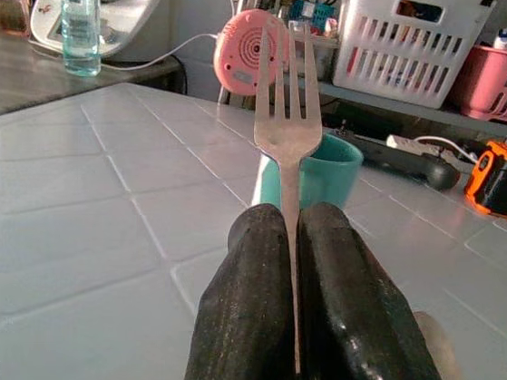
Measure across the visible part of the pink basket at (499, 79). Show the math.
True size ≈ 12.6 cm
Edge pixels: (493, 120), (505, 50)
Size in the image = √((505 - 493)² + (120 - 50)²) = 71 px
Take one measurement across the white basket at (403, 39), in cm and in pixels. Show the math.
True size ≈ 23.0 cm
Edge pixels: (340, 25), (467, 54)
Size in the image = √((467 - 340)² + (54 - 25)²) = 130 px
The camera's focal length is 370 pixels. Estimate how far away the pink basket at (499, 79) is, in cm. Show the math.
Distance from the camera = focal length × true size / size in the image = 370 × 12.6 / 71 = 65.7 cm
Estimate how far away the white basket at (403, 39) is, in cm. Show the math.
Distance from the camera = focal length × true size / size in the image = 370 × 23.0 / 130 = 65.5 cm
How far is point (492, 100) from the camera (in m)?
0.67
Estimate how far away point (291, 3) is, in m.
0.85
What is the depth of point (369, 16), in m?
0.64
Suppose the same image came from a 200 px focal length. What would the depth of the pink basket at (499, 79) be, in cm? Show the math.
Distance from the camera = focal length × true size / size in the image = 200 × 12.6 / 71 = 35.5 cm
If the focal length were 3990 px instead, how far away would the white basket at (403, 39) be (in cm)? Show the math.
Distance from the camera = focal length × true size / size in the image = 3990 × 23.0 / 130 = 705.9 cm
